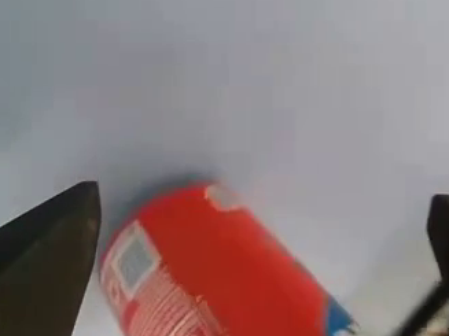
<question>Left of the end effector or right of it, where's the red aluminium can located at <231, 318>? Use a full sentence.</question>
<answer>The lateral correction needed for the red aluminium can located at <231, 318> is to the left.</answer>
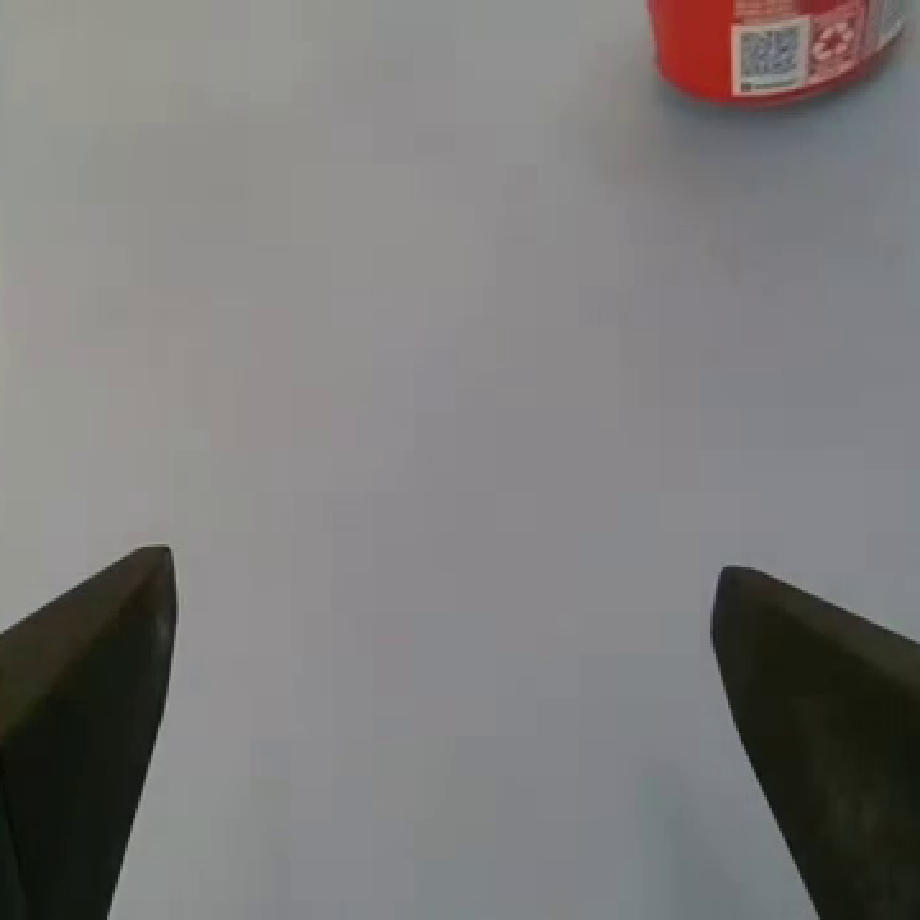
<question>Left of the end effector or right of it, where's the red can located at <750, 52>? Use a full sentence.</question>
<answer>The lateral correction needed for the red can located at <750, 52> is to the right.</answer>
